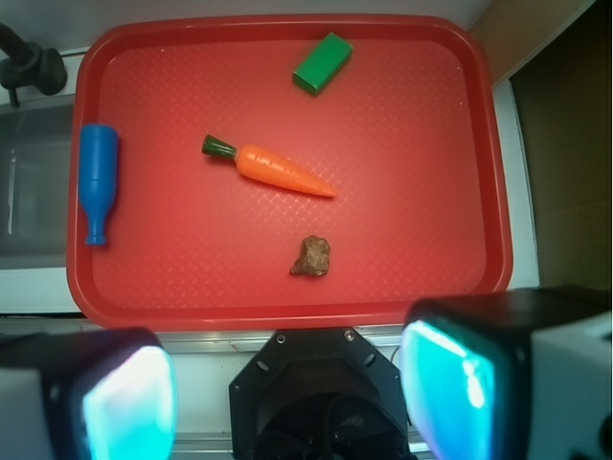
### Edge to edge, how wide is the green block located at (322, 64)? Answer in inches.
1.2 in.

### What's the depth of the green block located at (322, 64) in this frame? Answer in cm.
30.5 cm.

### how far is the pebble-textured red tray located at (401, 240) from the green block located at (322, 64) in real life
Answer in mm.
188 mm.

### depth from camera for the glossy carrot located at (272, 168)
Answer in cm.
29.1 cm.

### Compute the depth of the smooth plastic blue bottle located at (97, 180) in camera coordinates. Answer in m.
0.280 m.

